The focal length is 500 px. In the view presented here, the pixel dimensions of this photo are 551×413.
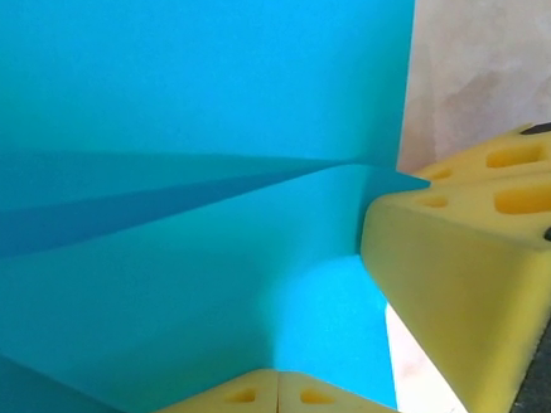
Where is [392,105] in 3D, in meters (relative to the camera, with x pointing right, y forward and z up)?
(0.022, 0.094, 0.019)

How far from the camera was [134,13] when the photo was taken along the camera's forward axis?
6.1 cm

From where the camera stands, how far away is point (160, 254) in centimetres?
7.2

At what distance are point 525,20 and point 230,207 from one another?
0.089 meters

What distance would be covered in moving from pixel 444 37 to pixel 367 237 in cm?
4.3

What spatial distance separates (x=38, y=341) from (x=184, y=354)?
0.023 metres

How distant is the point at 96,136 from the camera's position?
0.204ft

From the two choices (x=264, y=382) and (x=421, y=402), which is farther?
(x=421, y=402)

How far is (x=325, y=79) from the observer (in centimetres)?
8.2

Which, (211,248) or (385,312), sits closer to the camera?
(211,248)

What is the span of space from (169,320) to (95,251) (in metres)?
0.017

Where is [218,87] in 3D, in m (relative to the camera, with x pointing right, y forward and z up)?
(-0.008, 0.071, 0.017)

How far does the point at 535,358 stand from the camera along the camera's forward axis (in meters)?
0.063

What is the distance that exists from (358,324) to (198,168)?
53 mm

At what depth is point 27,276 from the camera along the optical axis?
0.061 m

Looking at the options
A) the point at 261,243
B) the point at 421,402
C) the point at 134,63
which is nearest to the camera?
the point at 134,63

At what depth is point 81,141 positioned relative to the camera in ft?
0.200

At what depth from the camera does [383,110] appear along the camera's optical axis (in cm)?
9.3

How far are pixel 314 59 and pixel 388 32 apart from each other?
0.059ft

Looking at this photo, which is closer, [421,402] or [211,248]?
[211,248]

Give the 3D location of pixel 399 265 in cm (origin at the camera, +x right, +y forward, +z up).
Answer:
(2.1, 8.5, -1.0)

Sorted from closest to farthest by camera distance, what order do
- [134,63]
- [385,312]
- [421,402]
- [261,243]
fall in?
[134,63] → [261,243] → [385,312] → [421,402]

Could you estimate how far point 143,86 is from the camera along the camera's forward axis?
64 millimetres
